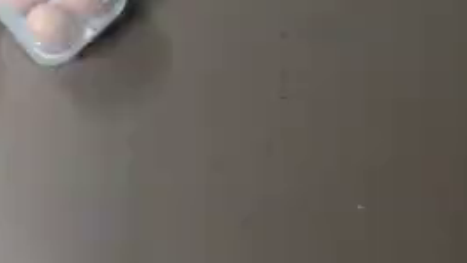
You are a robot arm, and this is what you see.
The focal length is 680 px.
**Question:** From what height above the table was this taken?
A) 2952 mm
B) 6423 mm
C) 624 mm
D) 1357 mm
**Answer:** C

